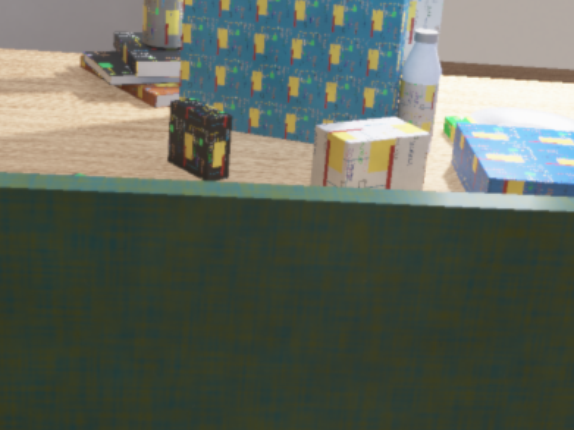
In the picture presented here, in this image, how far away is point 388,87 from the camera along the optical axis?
4.097 ft

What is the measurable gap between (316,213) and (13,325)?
15.5 centimetres

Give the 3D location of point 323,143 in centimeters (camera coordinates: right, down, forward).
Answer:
(4.1, -8.1, 111.1)

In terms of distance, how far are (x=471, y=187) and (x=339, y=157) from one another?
0.555ft

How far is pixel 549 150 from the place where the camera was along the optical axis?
1.17 meters

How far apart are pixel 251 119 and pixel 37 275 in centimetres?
85.6

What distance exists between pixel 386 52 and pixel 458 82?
48.8 cm

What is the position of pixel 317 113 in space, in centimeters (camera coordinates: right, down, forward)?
(4.0, -13.3, 128.6)

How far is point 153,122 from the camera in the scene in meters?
1.34

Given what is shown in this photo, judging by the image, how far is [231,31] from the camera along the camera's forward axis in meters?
1.28

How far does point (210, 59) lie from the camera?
1.30 metres

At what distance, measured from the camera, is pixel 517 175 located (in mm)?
1075

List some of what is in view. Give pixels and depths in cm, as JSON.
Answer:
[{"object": "bottle", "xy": [420, 84], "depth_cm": 125.9}, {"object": "jar", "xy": [163, 12], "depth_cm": 145.7}, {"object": "box", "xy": [291, 47], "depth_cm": 126.5}]

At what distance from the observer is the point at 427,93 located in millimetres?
1265

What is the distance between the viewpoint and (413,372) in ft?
1.68
